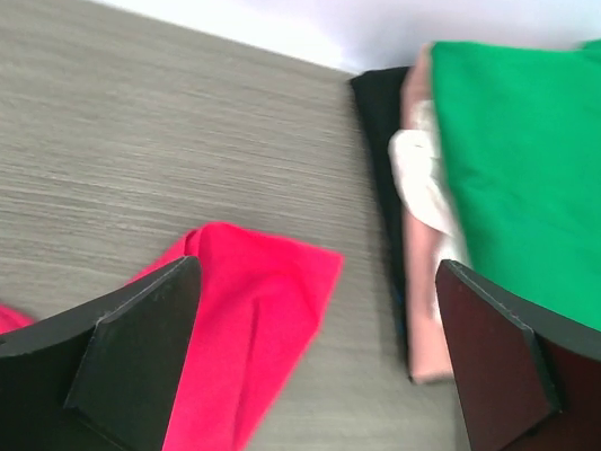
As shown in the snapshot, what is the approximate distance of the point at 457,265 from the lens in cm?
13.7

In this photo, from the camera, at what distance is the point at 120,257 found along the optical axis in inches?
11.11

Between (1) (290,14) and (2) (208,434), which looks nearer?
(2) (208,434)

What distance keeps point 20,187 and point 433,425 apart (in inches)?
12.28

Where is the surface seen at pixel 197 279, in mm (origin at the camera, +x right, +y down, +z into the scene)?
(-35, 18, 155)

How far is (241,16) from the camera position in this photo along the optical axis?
34.8 cm

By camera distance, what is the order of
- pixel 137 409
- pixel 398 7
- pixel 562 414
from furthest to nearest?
pixel 398 7 → pixel 137 409 → pixel 562 414

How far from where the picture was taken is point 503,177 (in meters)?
0.261

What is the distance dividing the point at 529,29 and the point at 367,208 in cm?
18.8

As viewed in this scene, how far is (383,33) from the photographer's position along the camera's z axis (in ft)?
1.147

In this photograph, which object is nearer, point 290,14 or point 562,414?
point 562,414

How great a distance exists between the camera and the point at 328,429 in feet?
0.932

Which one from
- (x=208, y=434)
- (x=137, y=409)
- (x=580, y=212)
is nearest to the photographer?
(x=137, y=409)

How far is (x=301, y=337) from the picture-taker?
0.946 ft

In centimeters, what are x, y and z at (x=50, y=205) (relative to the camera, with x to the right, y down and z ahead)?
(-15.5, -1.2, 28.0)

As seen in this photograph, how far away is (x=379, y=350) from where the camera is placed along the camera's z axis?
1.015ft

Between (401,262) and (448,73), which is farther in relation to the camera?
(401,262)

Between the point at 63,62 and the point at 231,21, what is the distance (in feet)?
0.418

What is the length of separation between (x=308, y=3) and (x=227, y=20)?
68 mm

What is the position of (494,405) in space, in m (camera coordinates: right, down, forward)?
(0.045, 0.042, 0.100)

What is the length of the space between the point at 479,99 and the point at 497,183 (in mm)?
55

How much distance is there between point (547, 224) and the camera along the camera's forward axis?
260mm

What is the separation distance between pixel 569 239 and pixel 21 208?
0.337 meters
